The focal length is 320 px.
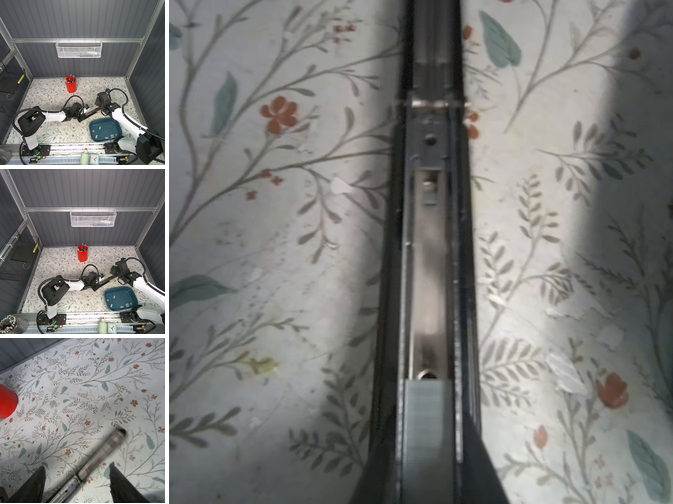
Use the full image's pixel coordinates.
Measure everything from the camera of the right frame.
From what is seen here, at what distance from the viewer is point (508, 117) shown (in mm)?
144

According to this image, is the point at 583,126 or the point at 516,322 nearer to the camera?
the point at 516,322

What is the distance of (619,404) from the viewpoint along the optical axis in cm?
11.9

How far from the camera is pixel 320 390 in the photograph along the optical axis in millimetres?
111

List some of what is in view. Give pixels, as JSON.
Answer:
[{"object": "stapler", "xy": [430, 260]}]

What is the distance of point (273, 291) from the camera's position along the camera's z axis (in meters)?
0.12

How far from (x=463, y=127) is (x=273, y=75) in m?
0.09

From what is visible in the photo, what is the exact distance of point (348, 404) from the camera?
11.0 cm

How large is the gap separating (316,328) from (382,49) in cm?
11.8

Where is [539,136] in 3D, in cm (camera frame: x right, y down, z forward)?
(5.4, -4.9, 14.3)

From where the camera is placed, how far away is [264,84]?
0.14m

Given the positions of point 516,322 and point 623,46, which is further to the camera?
point 623,46

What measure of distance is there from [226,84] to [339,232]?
0.253 feet

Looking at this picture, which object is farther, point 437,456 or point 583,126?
point 583,126

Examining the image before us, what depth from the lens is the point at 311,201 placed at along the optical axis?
0.414 feet

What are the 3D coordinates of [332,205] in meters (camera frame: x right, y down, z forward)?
(-0.035, -0.017, 0.127)

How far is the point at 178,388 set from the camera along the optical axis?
0.11m

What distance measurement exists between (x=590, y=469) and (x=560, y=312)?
0.169 ft
